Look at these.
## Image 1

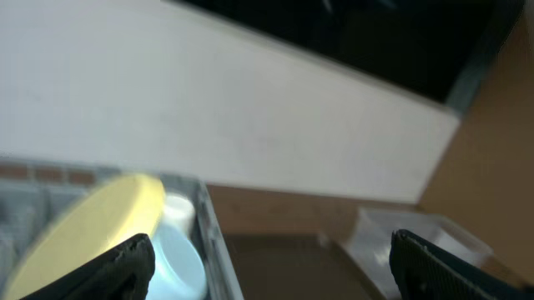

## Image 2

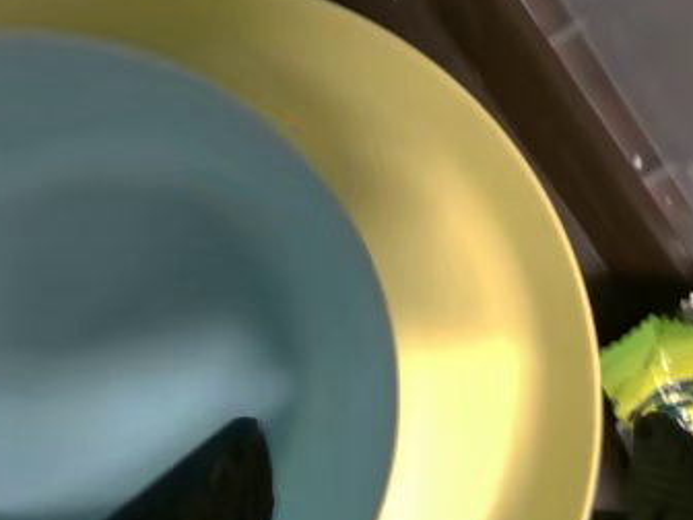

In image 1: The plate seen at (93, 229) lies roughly 9.7 inches from the fingertips.
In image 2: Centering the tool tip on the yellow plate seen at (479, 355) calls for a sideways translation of 0.4 inches right.
